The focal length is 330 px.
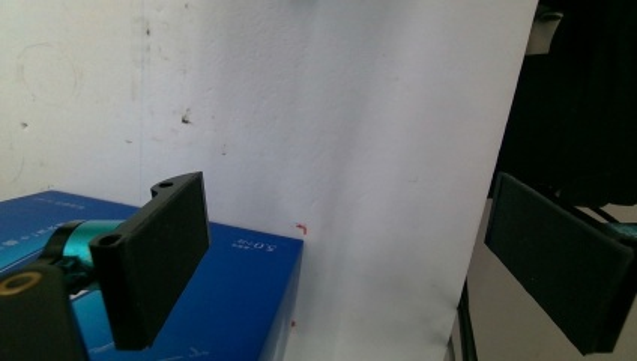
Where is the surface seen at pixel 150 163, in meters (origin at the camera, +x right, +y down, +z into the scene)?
(-0.146, -0.015, 0.286)

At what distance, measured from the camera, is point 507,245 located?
97mm

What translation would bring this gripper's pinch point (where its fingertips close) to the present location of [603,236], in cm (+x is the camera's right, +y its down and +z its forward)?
(4.8, 0.5, -4.6)

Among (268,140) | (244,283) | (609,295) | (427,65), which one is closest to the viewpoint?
(609,295)

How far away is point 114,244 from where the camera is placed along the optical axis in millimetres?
63

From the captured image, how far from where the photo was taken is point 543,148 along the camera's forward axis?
13.68 inches

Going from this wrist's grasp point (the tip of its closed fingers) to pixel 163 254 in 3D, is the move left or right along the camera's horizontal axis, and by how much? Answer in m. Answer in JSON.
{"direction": "left", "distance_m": 0.047}

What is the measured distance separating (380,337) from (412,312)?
0.124 feet

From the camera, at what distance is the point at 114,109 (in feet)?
0.919

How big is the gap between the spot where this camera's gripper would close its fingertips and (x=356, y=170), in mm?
155

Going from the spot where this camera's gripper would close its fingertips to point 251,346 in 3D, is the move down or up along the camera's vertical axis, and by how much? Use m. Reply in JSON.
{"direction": "down", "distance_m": 0.075}

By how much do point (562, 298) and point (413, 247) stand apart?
7.78 inches

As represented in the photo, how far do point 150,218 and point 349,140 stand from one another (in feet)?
0.670

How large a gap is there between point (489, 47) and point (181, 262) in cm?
25.3

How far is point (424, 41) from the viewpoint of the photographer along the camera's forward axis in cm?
24.3

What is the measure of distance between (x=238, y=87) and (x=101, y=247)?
8.75 inches

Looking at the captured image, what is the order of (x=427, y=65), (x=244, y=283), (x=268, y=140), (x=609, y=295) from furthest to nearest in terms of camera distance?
(x=268, y=140) > (x=427, y=65) > (x=244, y=283) > (x=609, y=295)

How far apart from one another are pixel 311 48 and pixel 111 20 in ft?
0.553

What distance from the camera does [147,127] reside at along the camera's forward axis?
28.0 cm

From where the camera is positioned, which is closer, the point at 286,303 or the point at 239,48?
the point at 286,303

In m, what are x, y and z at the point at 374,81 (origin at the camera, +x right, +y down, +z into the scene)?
(0.045, -0.076, 0.252)

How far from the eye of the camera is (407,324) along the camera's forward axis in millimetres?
282

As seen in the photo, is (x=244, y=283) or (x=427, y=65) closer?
(x=244, y=283)

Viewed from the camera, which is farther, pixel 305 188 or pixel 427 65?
pixel 305 188

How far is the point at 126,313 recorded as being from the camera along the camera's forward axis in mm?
66

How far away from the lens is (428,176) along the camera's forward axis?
259 millimetres

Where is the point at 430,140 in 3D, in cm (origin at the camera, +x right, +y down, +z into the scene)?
(8.9, -3.0, 25.4)
